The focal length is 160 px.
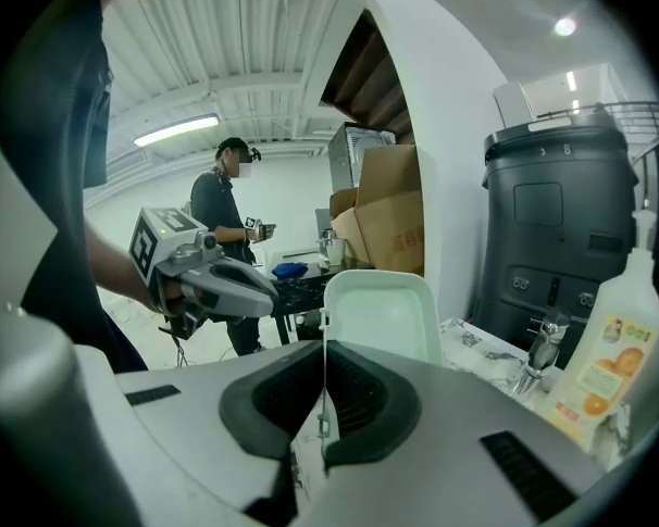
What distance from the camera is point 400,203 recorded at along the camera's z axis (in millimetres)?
765

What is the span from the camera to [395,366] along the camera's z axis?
0.231 feet

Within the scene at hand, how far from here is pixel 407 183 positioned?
72.4 centimetres

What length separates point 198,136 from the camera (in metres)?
1.836

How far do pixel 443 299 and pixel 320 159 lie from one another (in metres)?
3.264

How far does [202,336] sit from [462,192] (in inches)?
106.23

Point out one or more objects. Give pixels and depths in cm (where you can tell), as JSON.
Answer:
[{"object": "soap dish", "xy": [378, 314], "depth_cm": 12.9}, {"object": "orange-labelled bottle", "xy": [609, 359]}, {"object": "tap", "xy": [541, 359]}]

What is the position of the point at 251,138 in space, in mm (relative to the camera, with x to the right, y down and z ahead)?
(-1397, -2249, 2363)

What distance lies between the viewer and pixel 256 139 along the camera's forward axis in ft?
7.962

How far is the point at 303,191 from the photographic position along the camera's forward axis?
9.757ft

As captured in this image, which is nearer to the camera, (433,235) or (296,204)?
(433,235)

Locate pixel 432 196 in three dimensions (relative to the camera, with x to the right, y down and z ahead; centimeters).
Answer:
(42.3, -27.6, 58.5)

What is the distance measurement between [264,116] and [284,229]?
75.26 inches

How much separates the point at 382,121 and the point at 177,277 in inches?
97.54

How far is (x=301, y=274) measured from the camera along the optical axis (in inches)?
28.43

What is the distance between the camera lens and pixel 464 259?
26.11 inches

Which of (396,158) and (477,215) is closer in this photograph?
(396,158)

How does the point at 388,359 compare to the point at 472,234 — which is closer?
the point at 388,359
